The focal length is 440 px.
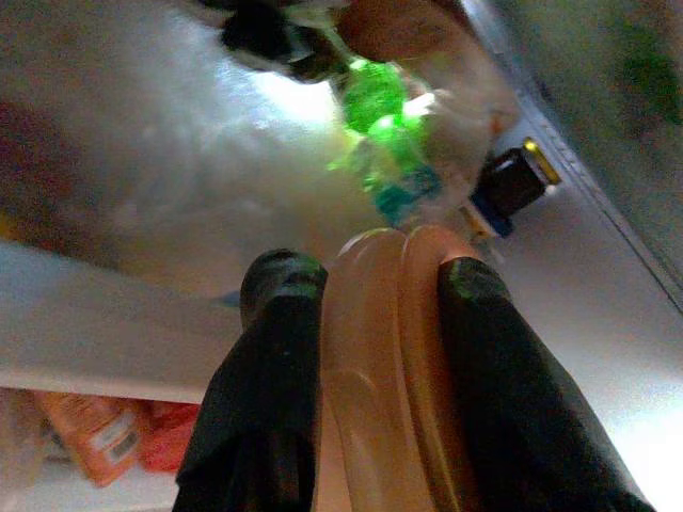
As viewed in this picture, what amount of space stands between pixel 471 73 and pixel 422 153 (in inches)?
3.02

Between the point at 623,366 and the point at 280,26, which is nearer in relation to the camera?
the point at 280,26

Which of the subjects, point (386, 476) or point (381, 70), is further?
point (381, 70)

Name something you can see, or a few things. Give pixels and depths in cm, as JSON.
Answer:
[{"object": "tan container", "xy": [388, 362], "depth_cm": 7.1}]

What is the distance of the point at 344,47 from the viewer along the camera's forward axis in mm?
340

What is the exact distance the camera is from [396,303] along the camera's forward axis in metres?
0.079

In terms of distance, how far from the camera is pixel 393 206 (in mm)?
336

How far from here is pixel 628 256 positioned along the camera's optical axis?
1.453ft

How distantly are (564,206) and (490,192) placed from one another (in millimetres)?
84

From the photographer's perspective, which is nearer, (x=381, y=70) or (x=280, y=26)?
(x=280, y=26)

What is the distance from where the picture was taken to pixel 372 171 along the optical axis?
1.156 feet

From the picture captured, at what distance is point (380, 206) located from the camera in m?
0.344

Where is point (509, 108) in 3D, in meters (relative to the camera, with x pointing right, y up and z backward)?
(0.151, 0.135, -0.398)

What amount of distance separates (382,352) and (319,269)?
27 millimetres

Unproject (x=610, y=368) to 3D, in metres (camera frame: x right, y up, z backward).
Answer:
(0.266, -0.114, -0.432)

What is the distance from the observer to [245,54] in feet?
0.875

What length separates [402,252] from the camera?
0.300ft

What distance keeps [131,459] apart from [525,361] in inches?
11.83
